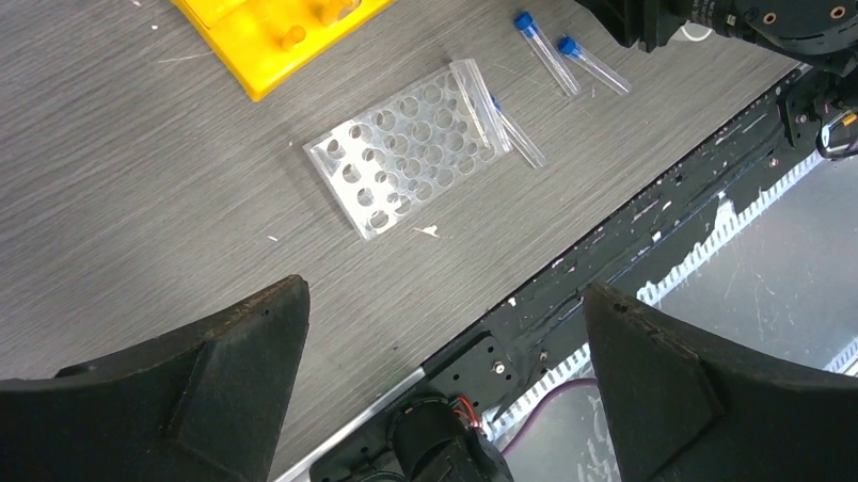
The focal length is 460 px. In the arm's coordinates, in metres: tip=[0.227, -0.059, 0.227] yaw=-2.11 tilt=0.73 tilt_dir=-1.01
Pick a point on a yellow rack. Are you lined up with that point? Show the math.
Yellow rack: at (268, 15)
Where the gripper would land if it went straight down: (346, 196)
Error right in the picture ~ -0.041 m
Error up in the picture ~ 0.114 m
Picture right, in the arm's axes = (cos(yaw), sin(yaw)) = (cos(-2.11), sin(-2.11)) = (-0.513, -0.858)
Picture up, in the arm's axes = (-sin(yaw), cos(yaw)) = (0.858, -0.513)
Move = error right * picture right + error up * picture up = -0.041 * (-0.513, -0.858) + 0.114 * (0.858, -0.513) = (0.119, -0.023) m
Goal = tip + move = (0.227, -0.059) + (0.119, -0.023) = (0.346, -0.082) m
Distance to move = sqrt(0.119**2 + (-0.023)**2) = 0.121 m
Lined up (within 0.02 m)? 0.121 >= 0.02, so no
